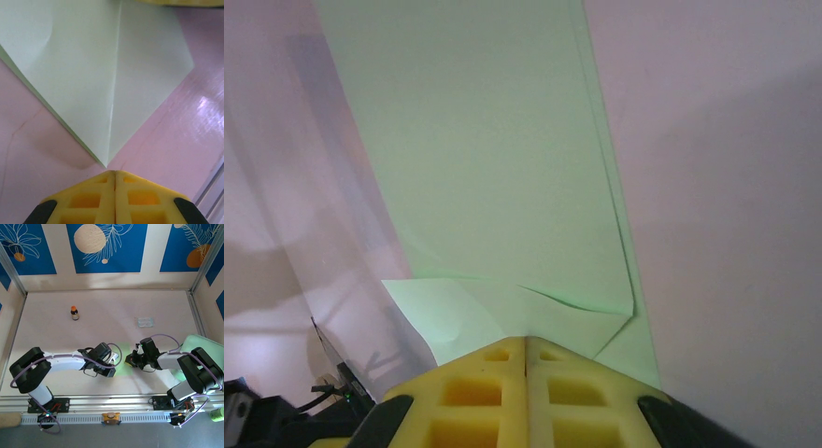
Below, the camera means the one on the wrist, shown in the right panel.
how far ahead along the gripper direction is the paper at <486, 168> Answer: 0.7 cm more.
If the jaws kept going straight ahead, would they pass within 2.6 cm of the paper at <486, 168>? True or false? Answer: False
